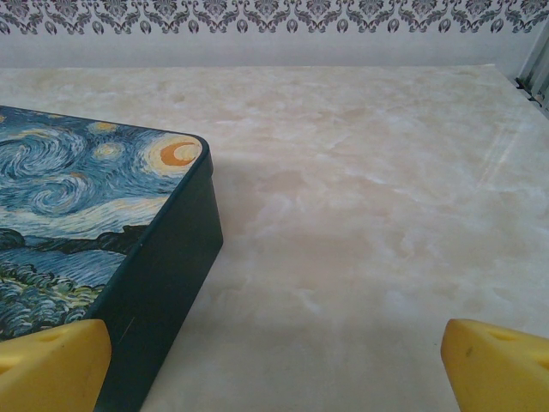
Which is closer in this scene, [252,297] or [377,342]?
[377,342]

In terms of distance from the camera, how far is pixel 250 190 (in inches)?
10.23

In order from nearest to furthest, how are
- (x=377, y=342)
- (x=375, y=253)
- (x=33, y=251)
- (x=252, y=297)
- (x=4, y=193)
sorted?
(x=33, y=251) → (x=4, y=193) → (x=377, y=342) → (x=252, y=297) → (x=375, y=253)

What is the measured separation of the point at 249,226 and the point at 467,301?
14.1cm

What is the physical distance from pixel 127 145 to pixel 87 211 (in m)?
0.047

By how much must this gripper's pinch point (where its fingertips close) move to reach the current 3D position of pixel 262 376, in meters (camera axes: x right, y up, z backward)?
(-0.007, -0.046, -0.071)

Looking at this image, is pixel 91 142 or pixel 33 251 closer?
pixel 33 251

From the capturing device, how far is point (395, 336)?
177 millimetres

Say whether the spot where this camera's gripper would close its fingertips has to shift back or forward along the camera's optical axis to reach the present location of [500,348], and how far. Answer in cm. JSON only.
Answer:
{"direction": "back", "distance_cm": 2.1}

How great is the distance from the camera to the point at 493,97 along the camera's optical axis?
14.02 inches

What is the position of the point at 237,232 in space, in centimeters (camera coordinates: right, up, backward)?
(-2.6, -1.5, -23.1)

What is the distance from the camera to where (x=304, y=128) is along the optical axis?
31.9cm

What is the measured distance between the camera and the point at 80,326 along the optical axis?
84 mm

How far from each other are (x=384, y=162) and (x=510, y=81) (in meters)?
0.273

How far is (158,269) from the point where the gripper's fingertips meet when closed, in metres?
0.072

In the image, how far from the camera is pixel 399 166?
0.908 feet

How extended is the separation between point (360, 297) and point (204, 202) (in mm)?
103

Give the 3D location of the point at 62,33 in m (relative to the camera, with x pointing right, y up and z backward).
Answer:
(-0.265, 0.220, -0.416)

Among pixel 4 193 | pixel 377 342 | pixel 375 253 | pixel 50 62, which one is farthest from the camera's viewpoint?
pixel 50 62

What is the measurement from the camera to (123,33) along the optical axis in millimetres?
414

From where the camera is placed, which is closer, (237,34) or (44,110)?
(44,110)

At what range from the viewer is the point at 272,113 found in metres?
0.338

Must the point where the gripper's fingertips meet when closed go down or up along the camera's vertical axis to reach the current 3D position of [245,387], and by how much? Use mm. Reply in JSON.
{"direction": "down", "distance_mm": 50}

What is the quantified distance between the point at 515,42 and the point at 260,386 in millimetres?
476

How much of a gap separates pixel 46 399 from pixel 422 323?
0.564 feet

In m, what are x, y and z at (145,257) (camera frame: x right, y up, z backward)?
(-0.051, -0.019, -0.132)

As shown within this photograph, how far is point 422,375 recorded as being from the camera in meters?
0.164
